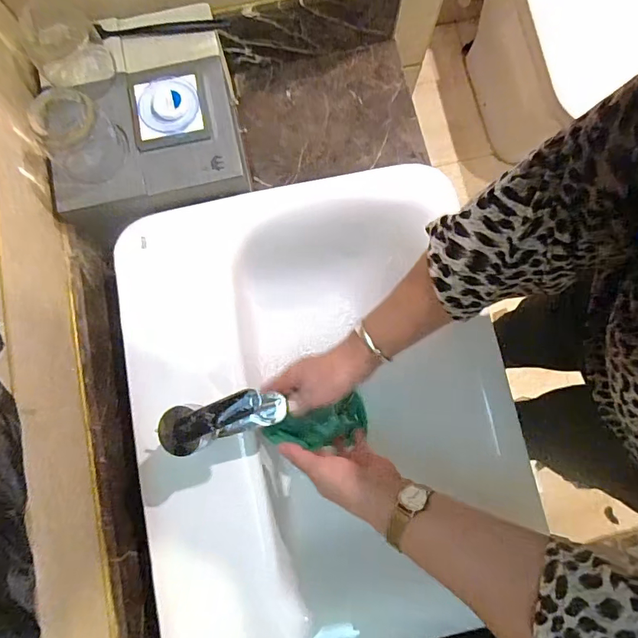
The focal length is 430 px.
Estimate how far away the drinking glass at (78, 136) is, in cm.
49.3
